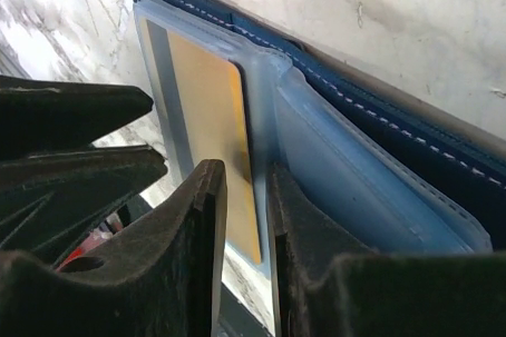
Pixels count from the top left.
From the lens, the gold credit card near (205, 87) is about 14.6 cm away.
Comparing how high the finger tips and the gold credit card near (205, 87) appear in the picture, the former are lower.
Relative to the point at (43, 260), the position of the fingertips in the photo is higher.
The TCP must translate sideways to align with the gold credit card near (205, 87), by 1.2 cm to the left.
